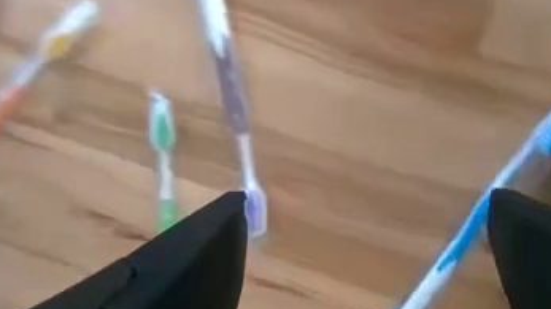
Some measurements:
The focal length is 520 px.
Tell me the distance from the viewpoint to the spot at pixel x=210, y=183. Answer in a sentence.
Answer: The range from the camera to the spot at pixel x=210, y=183 is 35 centimetres.
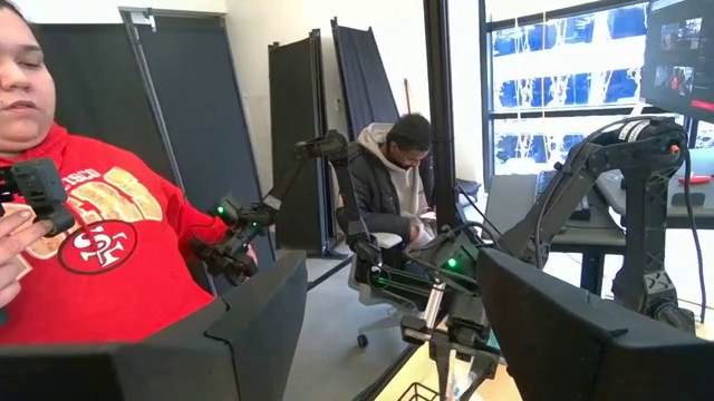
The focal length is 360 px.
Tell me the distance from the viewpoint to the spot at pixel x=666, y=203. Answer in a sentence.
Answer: The range from the camera to the spot at pixel x=666, y=203 is 53 centimetres.
